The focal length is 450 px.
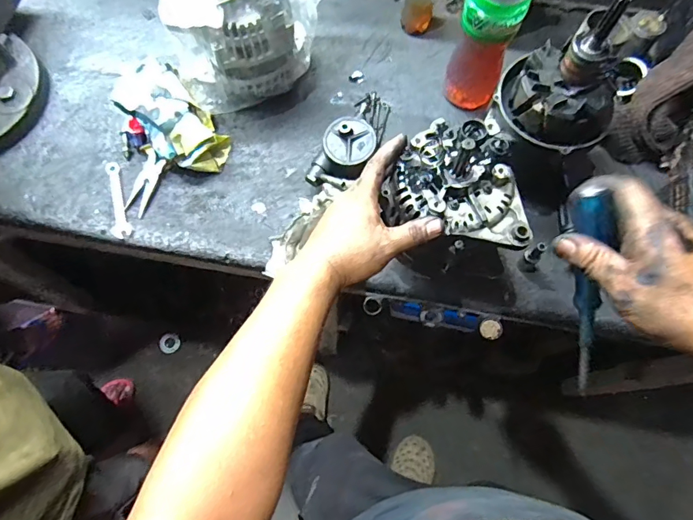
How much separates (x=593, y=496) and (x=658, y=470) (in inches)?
10.13

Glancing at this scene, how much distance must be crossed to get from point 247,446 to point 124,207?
48.8cm

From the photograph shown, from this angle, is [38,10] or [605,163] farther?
[38,10]

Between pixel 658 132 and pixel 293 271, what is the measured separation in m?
0.59

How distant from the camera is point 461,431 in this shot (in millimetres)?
1361

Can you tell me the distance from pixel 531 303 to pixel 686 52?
1.385 feet

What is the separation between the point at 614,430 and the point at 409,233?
53.90 inches

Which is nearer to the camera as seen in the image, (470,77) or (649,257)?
(649,257)

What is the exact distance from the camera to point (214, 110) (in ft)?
2.26

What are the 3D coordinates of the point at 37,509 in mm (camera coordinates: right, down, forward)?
(-379, 306, 546)

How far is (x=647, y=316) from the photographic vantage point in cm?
31.0

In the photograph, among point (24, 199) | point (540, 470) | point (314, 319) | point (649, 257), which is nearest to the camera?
point (649, 257)

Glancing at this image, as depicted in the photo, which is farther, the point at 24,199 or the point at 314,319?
the point at 24,199

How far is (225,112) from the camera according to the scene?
69.5 cm

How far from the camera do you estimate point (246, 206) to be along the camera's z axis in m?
0.68

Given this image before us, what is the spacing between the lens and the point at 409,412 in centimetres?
137.3

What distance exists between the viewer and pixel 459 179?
0.46 m

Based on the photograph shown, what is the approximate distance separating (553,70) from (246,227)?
0.45 metres

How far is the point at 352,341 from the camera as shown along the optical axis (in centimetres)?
137.9

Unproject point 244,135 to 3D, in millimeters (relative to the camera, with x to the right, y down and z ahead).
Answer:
(-163, -199, 712)

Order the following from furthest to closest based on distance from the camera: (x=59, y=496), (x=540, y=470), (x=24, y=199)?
(x=540, y=470) → (x=24, y=199) → (x=59, y=496)

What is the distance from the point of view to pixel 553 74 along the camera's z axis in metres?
0.50

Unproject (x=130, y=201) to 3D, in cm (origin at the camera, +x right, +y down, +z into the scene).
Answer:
(-32.7, -8.8, 67.4)
